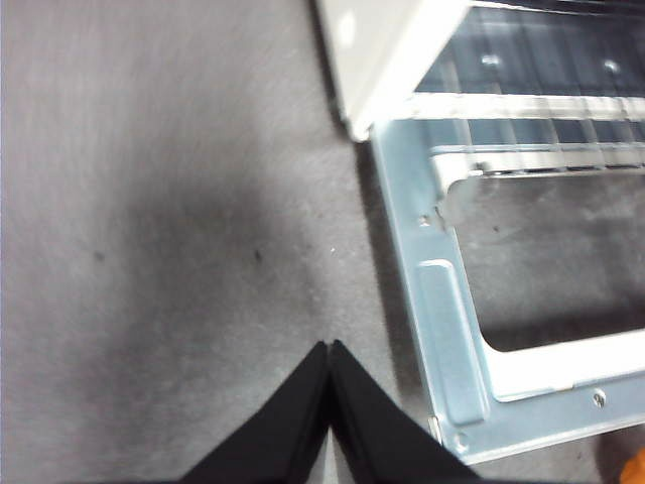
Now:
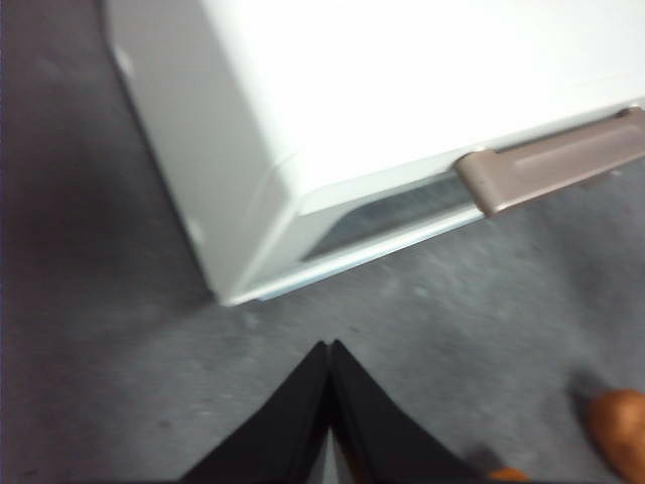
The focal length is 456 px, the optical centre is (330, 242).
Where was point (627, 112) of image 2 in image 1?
out of view
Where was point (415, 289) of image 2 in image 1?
[580, 211]
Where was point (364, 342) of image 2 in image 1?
[507, 248]
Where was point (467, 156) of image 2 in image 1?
out of view
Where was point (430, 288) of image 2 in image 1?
[599, 215]
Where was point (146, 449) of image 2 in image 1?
[237, 275]
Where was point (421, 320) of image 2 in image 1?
[582, 246]
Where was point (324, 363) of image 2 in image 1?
on the gripper
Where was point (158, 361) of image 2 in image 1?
[270, 190]
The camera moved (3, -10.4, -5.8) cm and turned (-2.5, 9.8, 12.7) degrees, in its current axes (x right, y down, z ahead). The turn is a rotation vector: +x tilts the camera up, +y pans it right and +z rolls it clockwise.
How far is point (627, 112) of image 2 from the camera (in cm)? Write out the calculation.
In image 1: out of view, so can't triangulate
Depth by eye: about 23.4 cm
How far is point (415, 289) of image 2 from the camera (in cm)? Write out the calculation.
In image 1: (580, 211)
Lens distortion: small
Without the rotation = (580, 211) rotated by (2.5, -9.8, -12.7) degrees = (474, 151)
Shift in y = 151 - 289 = -138 px
Pixels from centre = 151 - 242 = -91 px
Depth = (focal length * move down - pixels from centre * move ahead) / shift = (456 * (-10.4) - (-91) * (-5.8)) / (-138) = (-4742.4 - 527.8) / (-138) = -5270.2 / (-138) = 38.2 cm
